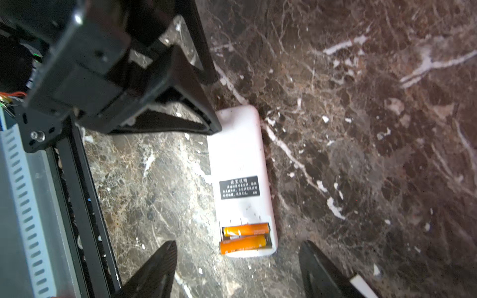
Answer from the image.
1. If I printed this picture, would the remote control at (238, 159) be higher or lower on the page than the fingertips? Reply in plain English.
The remote control at (238, 159) is higher in the picture.
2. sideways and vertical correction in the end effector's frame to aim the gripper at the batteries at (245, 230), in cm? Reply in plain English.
Move the gripper 1 cm to the right and 4 cm down.
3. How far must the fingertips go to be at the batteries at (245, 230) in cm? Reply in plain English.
6 cm in a straight line.
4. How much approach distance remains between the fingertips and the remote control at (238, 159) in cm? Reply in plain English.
Approx. 8 cm.
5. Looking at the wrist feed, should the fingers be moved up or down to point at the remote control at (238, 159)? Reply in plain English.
The answer is up.
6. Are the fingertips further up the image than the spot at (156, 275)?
Yes.
